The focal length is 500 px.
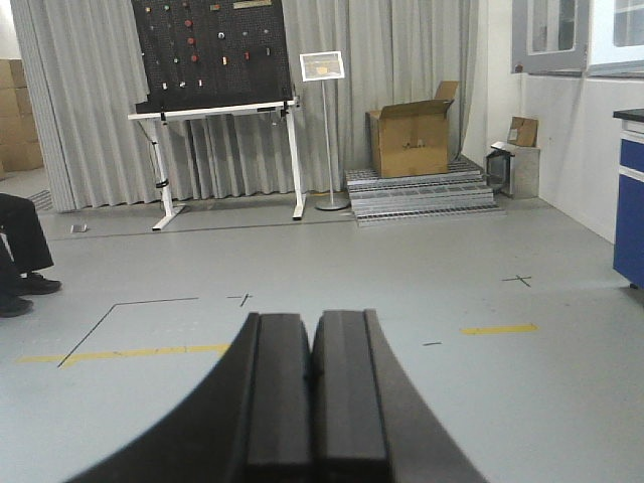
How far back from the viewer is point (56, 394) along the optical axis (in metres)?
1.761

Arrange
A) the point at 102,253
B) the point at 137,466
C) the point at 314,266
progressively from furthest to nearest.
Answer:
1. the point at 102,253
2. the point at 314,266
3. the point at 137,466

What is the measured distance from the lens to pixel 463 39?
3.859 m

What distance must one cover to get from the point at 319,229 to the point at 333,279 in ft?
2.716

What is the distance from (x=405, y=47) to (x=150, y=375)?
3167mm

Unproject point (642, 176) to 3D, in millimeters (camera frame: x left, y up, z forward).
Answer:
(-1256, 163, 1895)

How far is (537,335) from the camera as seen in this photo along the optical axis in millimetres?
1859

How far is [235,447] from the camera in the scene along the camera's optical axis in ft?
0.241

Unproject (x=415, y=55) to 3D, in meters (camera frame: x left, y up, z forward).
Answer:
(-0.829, 1.302, 3.963)

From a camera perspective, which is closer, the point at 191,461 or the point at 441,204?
the point at 191,461

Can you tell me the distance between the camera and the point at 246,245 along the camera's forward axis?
10.250ft

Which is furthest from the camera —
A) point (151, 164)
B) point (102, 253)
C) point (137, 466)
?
point (151, 164)

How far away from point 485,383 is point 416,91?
2.913 m

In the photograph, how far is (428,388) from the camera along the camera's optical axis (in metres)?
1.605

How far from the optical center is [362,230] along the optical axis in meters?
3.197

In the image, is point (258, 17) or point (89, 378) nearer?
point (89, 378)

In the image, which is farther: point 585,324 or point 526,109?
point 526,109

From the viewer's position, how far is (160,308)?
234.8 centimetres

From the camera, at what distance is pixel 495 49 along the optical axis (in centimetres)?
381.1

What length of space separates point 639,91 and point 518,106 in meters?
1.609

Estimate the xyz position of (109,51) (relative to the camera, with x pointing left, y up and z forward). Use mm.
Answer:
(1601, 1336, 3979)

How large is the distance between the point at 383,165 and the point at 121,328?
2.133m

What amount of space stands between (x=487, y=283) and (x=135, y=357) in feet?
5.146
